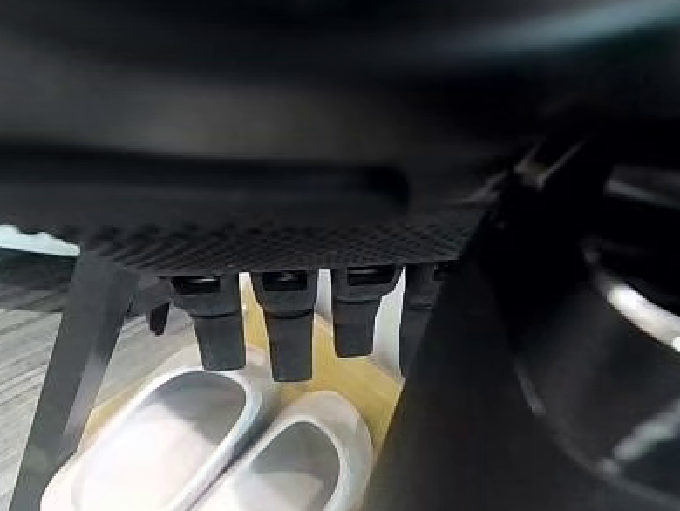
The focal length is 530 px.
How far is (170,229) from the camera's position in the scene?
0.240 ft

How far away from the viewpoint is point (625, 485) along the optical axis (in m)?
0.05

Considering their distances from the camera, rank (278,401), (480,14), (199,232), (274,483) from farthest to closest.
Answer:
(278,401) > (274,483) > (199,232) > (480,14)

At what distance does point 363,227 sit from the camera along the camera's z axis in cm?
7.5

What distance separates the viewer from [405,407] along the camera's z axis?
70mm

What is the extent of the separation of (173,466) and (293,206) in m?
0.35

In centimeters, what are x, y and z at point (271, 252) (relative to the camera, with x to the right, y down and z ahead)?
(-1.1, 0.0, 8.4)

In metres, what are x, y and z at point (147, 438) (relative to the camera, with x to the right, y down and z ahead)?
(-0.142, 0.135, 0.370)

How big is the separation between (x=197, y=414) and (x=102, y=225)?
1.219 feet

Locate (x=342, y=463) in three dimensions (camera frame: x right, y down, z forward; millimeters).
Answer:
(2, 162, 395)

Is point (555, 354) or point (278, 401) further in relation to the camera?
point (278, 401)

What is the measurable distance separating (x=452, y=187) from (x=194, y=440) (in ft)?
1.23

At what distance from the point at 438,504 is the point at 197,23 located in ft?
0.18

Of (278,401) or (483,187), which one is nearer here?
(483,187)

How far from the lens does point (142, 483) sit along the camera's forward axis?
339mm

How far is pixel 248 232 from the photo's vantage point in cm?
7.6

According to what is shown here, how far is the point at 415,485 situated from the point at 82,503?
33.7 centimetres

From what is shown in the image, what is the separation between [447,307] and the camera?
64 mm

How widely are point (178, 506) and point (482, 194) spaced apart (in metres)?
0.35

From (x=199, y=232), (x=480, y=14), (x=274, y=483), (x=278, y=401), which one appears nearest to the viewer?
(x=480, y=14)

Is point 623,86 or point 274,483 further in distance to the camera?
point 274,483

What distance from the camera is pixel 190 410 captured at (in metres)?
0.41

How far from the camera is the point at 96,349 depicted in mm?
304
